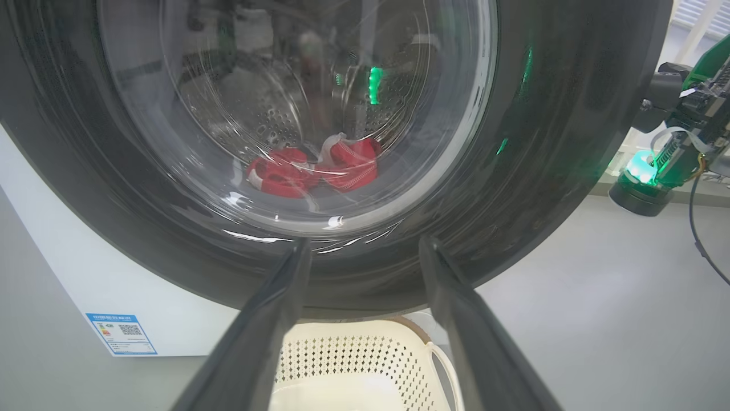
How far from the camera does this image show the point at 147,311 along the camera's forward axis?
14.72 inches

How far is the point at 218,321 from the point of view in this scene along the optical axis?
1.317 ft

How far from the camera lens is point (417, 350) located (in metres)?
0.41

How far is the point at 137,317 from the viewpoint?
0.38 meters

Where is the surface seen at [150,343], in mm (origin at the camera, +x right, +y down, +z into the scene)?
(-329, 223, 415)

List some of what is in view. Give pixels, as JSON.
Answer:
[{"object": "perforated steel drum", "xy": [256, 108]}, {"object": "red clothes", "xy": [313, 169]}]

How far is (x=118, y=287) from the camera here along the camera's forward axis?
13.47 inches

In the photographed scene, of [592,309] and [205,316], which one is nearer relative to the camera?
[205,316]

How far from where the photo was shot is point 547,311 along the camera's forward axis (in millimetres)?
647

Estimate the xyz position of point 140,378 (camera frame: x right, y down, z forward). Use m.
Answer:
(-0.358, 0.287, 0.424)

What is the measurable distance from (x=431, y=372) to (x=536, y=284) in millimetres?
496

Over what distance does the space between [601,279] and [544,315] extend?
0.935ft

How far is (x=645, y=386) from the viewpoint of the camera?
505 mm

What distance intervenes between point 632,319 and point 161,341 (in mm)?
1003

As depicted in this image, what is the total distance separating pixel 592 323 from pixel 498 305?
0.23m

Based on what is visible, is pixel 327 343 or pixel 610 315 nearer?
pixel 327 343

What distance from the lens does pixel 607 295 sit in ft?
2.34
